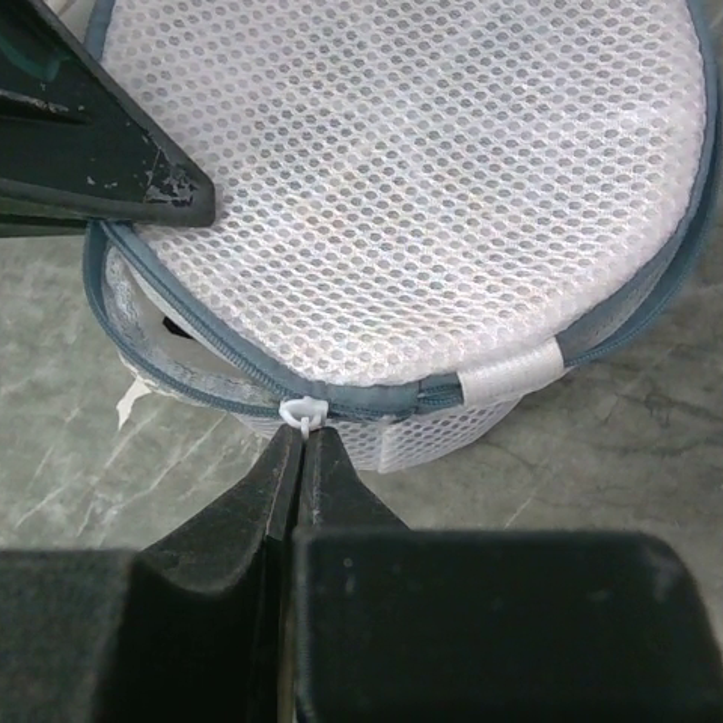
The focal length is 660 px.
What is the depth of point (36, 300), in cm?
37.1
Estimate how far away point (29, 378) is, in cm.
36.2
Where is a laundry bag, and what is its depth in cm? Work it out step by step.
Position in the image: (454, 149)
Edge pixels: (89, 235), (704, 235)
Size in pixels = 704 - 89 = 615 px
True size: about 15.6 cm
Distance from the camera = focal length * true size / size in pixels = 660 * 15.6 / 615 = 16.7 cm
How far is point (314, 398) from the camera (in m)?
0.145
